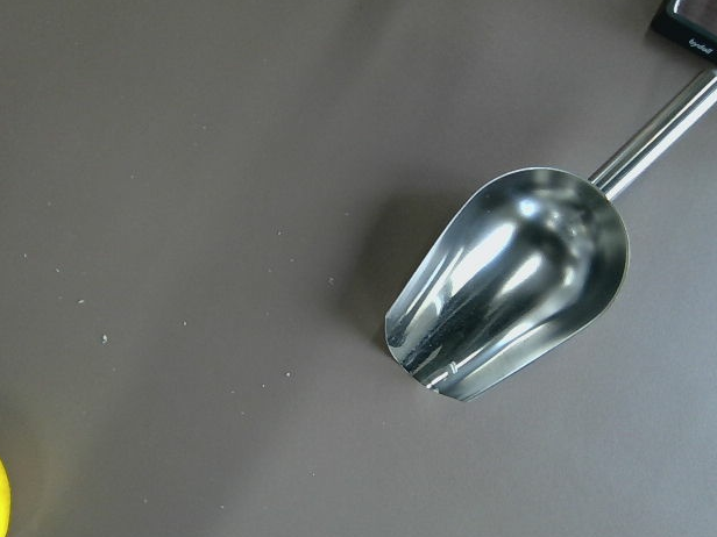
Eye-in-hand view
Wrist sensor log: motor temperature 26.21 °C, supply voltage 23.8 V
1. Give the depth of the steel scoop seen at (510, 285) relative to the camera.
32.0 centimetres.
2. how far between the spot at pixel (217, 35) and the steel scoop seen at (510, 285)
24.3 centimetres.
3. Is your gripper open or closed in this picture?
Can't tell; no gripper fingers are clearly visible
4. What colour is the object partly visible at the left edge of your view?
Bright yellow
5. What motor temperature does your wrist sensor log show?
26.21 °C
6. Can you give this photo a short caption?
Shiny metal scoop on a speckled surface
